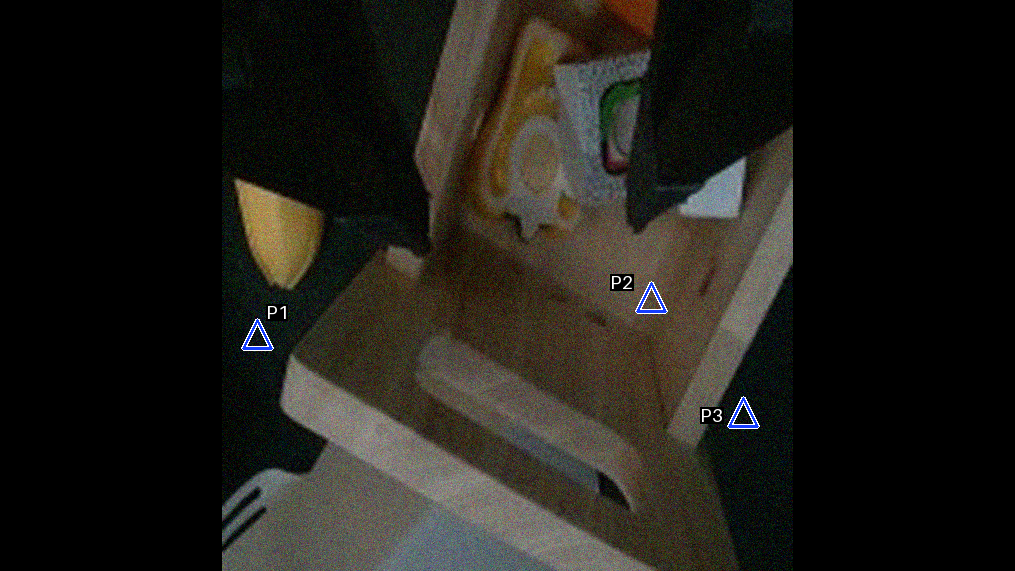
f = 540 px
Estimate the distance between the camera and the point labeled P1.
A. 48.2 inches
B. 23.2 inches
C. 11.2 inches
C
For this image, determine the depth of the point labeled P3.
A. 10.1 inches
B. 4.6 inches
A
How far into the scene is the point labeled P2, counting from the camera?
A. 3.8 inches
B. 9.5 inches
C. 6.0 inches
B
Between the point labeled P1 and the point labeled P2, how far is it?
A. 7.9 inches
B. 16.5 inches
A
